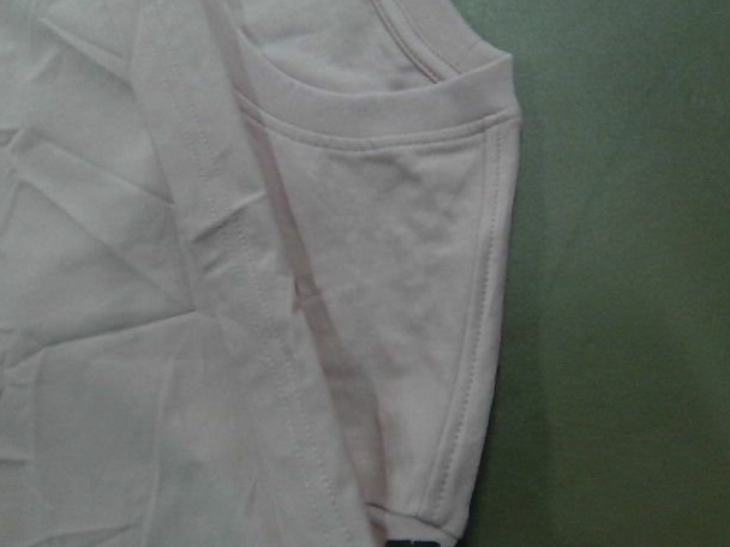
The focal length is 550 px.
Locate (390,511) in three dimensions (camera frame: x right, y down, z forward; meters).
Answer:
(0.008, 0.073, 0.170)

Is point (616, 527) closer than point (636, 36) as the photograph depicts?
Yes

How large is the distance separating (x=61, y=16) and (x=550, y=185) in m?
0.20

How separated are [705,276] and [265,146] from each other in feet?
0.50

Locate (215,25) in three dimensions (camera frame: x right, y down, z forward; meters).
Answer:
(-0.056, -0.093, 0.208)

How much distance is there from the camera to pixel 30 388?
7.83 inches

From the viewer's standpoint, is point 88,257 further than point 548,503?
Yes

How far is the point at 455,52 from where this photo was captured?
19.3cm

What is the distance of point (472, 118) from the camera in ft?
0.62

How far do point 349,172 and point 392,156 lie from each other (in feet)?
0.05

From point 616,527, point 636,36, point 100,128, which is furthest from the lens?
point 100,128

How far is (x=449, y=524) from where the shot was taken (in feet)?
0.55

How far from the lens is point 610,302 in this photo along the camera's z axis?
0.18 meters

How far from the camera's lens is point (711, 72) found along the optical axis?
0.18 metres

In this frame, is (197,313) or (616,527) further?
(197,313)

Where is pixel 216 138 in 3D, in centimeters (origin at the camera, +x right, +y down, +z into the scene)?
(-5.3, -4.8, 19.7)

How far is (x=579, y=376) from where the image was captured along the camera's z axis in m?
0.17

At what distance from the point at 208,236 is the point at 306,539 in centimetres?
10.4

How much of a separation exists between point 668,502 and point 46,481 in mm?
204

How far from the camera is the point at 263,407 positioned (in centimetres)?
18.2

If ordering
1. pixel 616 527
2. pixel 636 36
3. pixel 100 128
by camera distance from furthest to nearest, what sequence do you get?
pixel 100 128 > pixel 636 36 > pixel 616 527

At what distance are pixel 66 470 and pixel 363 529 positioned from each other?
0.11 metres

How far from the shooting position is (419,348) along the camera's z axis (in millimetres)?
180
